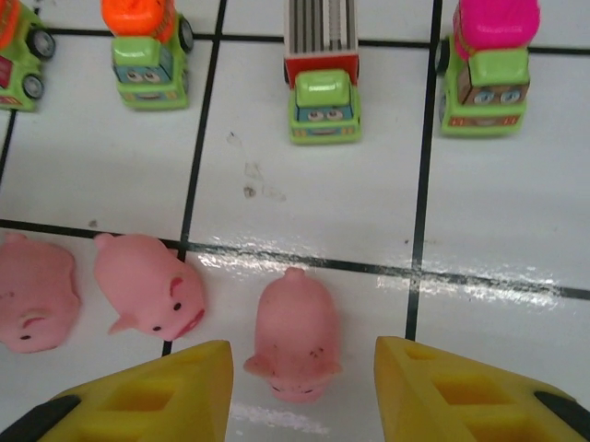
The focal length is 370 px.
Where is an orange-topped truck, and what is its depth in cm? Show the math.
Location: (152, 43)
Opposite edges: (112, 54), (185, 54)
Apparent size = 185 − 112 = 73 px
Physical size ≈ 3.1 cm
Depth = focal length × physical size / apparent size = 370 × 3.1 / 73 = 15.7 cm
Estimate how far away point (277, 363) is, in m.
0.128
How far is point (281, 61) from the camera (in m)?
0.167
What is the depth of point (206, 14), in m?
0.175
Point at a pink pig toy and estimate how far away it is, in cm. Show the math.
Location: (296, 356)
Opposite edges: (285, 399), (313, 280)
Apparent size = √((313 − 285)² + (399 − 280)²) = 122 px
Physical size ≈ 4.6 cm
Depth = focal length × physical size / apparent size = 370 × 4.6 / 122 = 14.0 cm
